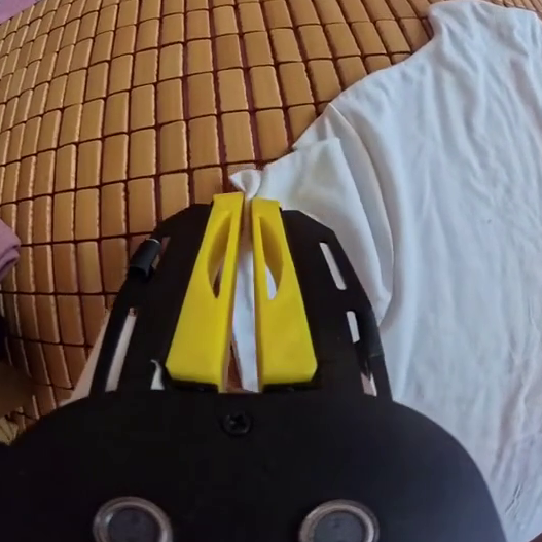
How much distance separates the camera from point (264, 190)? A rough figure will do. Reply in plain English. Somewhere near 18 centimetres.
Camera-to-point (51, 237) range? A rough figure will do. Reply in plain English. It's roughly 19 centimetres from the lens.
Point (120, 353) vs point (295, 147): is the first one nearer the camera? yes
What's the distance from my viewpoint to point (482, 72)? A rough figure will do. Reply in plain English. Maybe 17 centimetres.
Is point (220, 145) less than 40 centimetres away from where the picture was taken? yes
